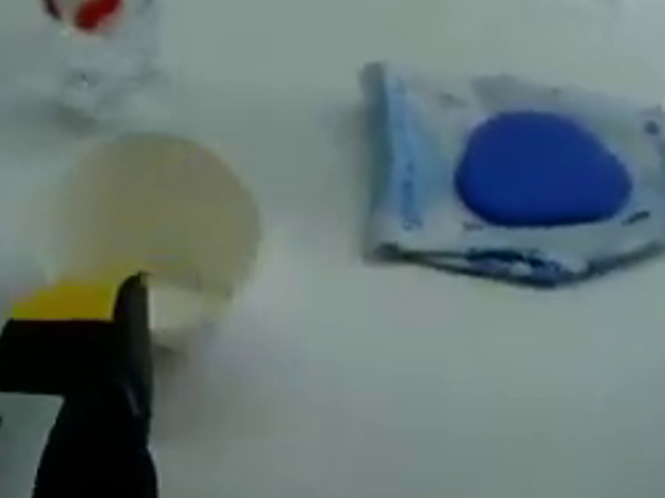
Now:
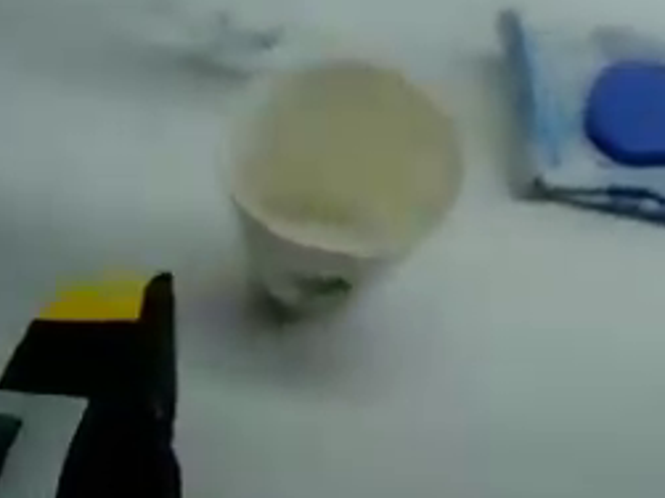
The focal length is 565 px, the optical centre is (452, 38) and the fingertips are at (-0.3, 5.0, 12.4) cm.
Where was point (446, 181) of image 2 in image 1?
[243, 255]
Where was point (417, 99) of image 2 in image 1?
[217, 170]
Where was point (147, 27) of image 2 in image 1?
[27, 79]
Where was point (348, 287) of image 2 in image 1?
[176, 352]
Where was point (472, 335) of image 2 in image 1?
[314, 400]
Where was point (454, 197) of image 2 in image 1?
[250, 272]
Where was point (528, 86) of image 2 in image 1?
[388, 143]
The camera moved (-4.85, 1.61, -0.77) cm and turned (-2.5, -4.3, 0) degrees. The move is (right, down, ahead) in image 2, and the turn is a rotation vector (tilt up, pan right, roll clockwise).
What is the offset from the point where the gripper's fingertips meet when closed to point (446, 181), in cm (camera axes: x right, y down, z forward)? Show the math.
Same point in image 1: (243, 255)
Lens distortion: too large to triangulate
Depth by eye: about 16.5 cm
Right of the camera = (x - centre x) * depth / focal length = (446 - 452) * 16.5 / 565 = -0.2 cm
Down from the camera = (y - centre y) * depth / focal length = (181 - 38) * 16.5 / 565 = 4.2 cm
Offset = (right, down, depth) - fingertips = (-0.2, 4.2, 16.5) - (-0.3, 5.0, 12.4) = (0.1, -0.8, 4.1) cm
Would closing now pinch that exact spot? no
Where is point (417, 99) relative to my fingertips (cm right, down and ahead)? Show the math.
Same point in image 1: (217, 170)
Lens distortion: too large to triangulate
Depth by eye: about 18.1 cm
Right of the camera = (x - centre x) * depth / focal length = (417 - 452) * 18.1 / 565 = -1.1 cm
Down from the camera = (y - centre y) * depth / focal length = (99 - 38) * 18.1 / 565 = 2.0 cm
Offset = (right, down, depth) - fingertips = (-1.1, 2.0, 18.1) - (-0.3, 5.0, 12.4) = (-0.8, -3.0, 5.7) cm
Would closing now pinch that exact spot? no
